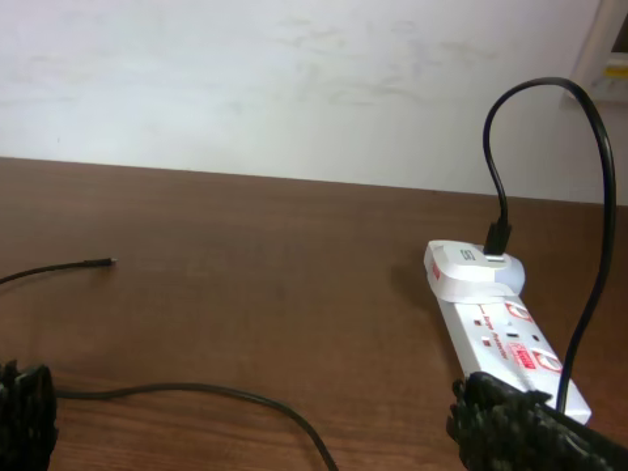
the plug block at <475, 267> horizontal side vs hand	Right.
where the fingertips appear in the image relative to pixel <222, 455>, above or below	Above.
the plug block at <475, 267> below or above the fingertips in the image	Above.
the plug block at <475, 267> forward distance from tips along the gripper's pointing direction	22.7cm.
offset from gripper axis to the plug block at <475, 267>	Right 17.0cm, down 9.4cm.
